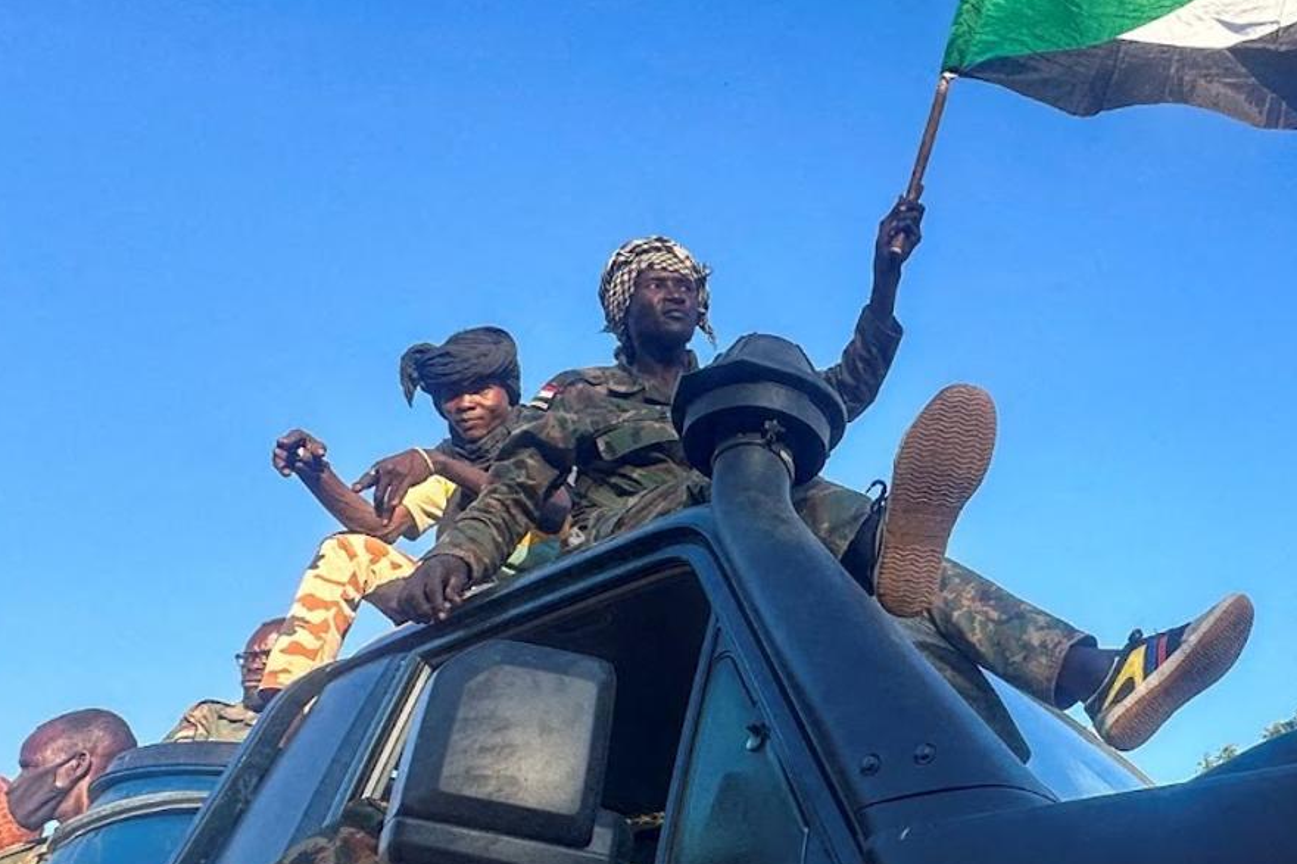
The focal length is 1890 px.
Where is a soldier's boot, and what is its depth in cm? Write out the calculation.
Pixel: (931, 496)
Edges: (891, 614), (967, 389)
Span in the image = √((967 − 891)² + (614 − 389)²) = 237 px
Actual span ≈ 28.4 cm
Depth = focal length × actual span ÷ span in the image = 1890 × 28.4 ÷ 237 = 226.5 cm
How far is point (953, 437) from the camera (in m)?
2.248
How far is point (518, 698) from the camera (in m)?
1.544
